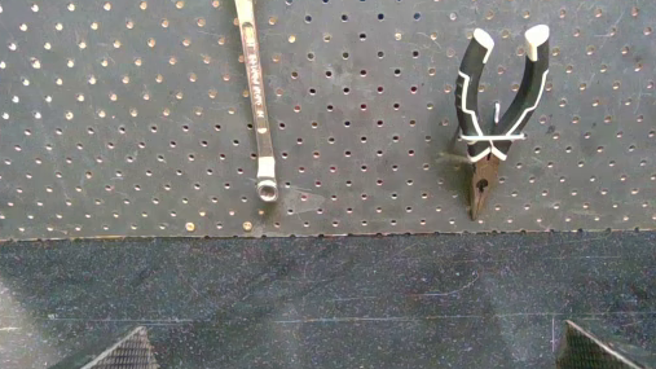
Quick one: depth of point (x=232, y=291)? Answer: 32.3 centimeters.
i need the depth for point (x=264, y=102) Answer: 32.2 centimeters.
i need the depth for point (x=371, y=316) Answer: 29.4 centimeters.
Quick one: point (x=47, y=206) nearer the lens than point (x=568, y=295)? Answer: No.
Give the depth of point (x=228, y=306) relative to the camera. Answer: 31.1 centimeters.
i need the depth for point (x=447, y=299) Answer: 30.3 centimeters.
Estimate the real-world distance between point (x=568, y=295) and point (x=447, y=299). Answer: 9.0 centimeters.
